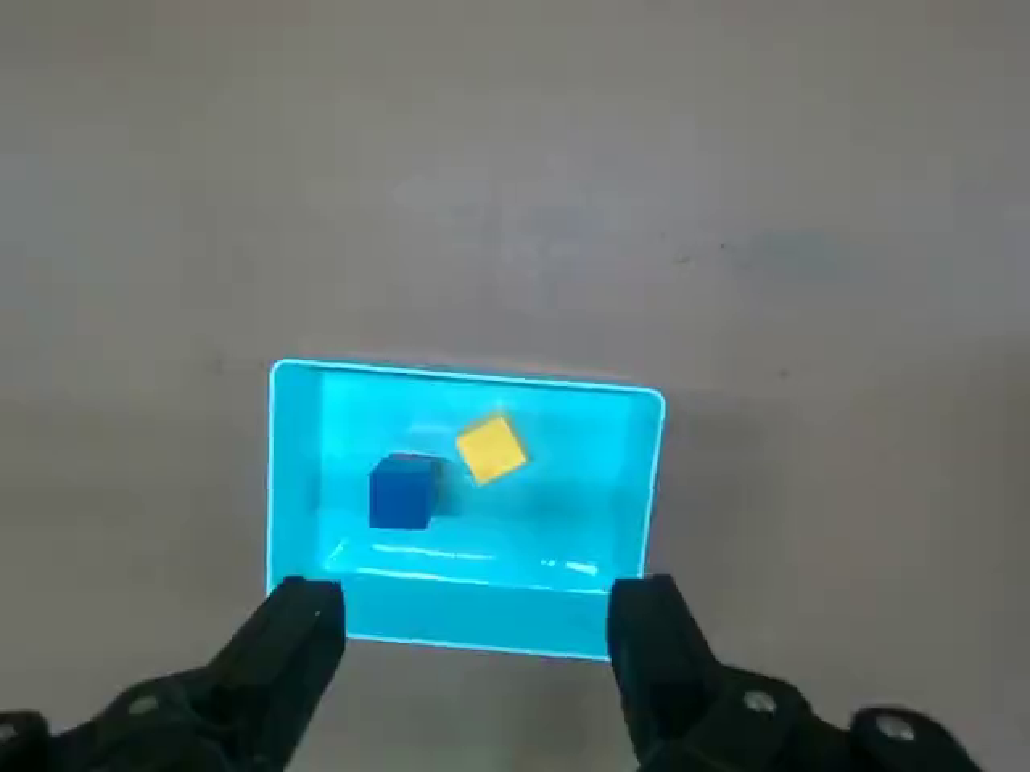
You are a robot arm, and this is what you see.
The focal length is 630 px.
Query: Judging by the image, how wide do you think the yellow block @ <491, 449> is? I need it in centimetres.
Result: It measures about 5.7 centimetres.
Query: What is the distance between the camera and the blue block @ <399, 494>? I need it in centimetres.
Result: Approximately 51.7 centimetres.
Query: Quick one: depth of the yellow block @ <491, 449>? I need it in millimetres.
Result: I'd estimate 559 millimetres.
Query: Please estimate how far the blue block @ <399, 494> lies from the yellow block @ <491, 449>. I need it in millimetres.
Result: The distance is about 92 millimetres.
